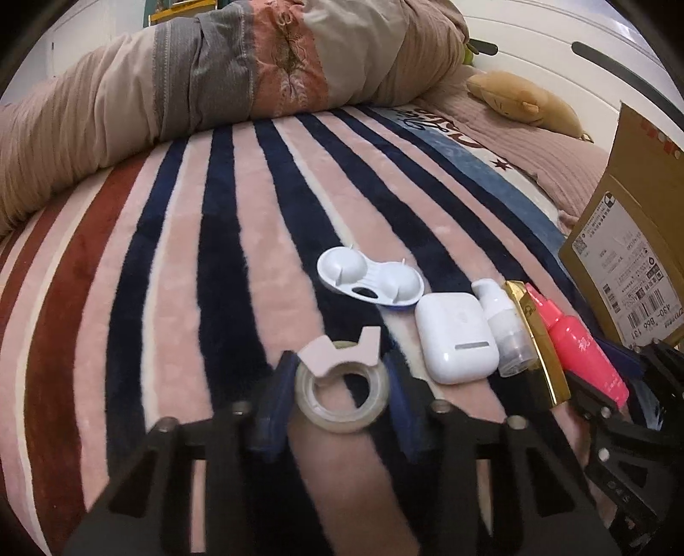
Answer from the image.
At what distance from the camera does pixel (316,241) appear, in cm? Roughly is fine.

17cm

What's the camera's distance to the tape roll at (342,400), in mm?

113mm

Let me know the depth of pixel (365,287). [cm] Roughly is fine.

14cm

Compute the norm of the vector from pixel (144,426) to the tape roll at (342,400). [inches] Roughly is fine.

4in

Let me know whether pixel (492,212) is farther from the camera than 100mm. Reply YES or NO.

YES

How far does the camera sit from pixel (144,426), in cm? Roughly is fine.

9cm

